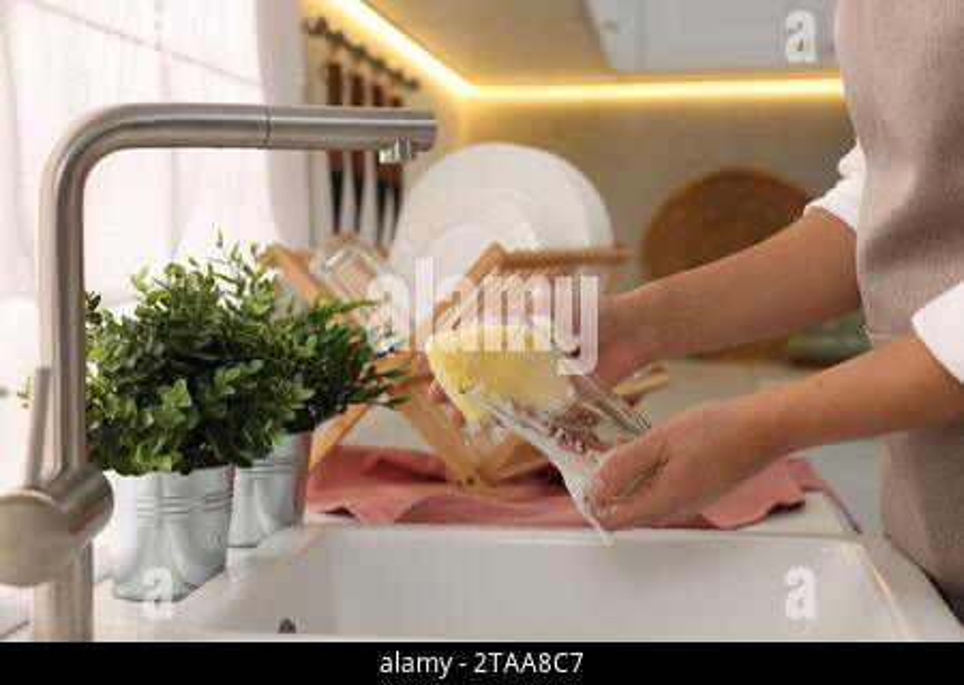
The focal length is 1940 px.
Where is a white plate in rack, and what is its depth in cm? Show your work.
Pixel: (493, 210)
Edge pixels: (397, 232), (594, 189)
Size in pixels = sqrt((594 - 397)**2 + (232 - 189)**2) = 202 px
Physical size ~ 22.1 cm
Depth = focal length * physical size / size in pixels = 1940 * 22.1 / 202 = 212.2 cm
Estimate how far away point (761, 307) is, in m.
1.500
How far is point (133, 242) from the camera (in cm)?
171.6
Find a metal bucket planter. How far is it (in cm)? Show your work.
Pixel: (170, 531)
Edge pixels: (123, 598), (221, 467)
Size in pixels = sqrt((221 - 123)**2 + (598 - 467)**2) = 164 px
Physical size ~ 11.1 cm
Depth = focal length * physical size / size in pixels = 1940 * 11.1 / 164 = 131.3 cm
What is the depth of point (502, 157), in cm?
221.1
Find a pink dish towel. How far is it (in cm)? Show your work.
Pixel: (513, 501)
Edge pixels: (311, 489), (834, 497)
Size in pixels = sqrt((834 - 311)**2 + (497 - 489)**2) = 523 px
Physical size ~ 46.0 cm
Depth = focal length * physical size / size in pixels = 1940 * 46.0 / 523 = 170.6 cm
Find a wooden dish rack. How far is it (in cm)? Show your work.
Pixel: (418, 373)
Edge pixels: (315, 433), (658, 364)
Size in pixels = sqrt((658 - 315)**2 + (433 - 364)**2) = 350 px
Physical size ~ 32.0 cm
Depth = focal length * physical size / size in pixels = 1940 * 32.0 / 350 = 177.4 cm
